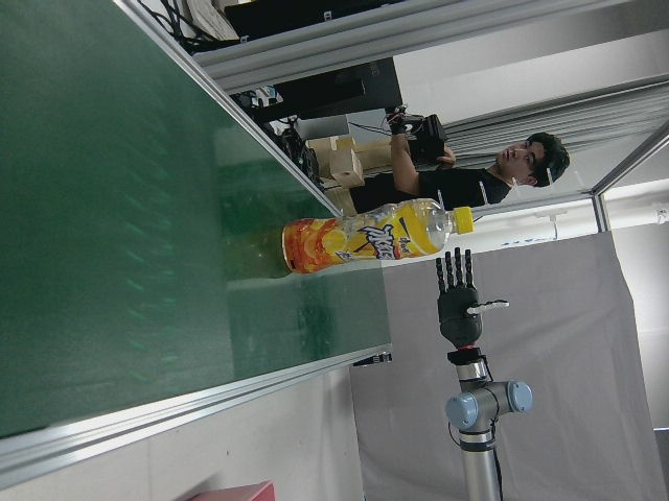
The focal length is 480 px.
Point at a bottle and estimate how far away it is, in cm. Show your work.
Location: (412, 229)
Opposite edges: (373, 210), (381, 257)
Span in the image = √((381 − 373)² + (257 − 210)²) = 48 px
True span ≈ 5.6 cm
Depth = focal length × true span ÷ span in the image = 480 × 5.6 ÷ 48 = 56.0 cm
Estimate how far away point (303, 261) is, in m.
0.572
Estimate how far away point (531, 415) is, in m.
1.522
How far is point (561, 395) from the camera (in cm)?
151.2
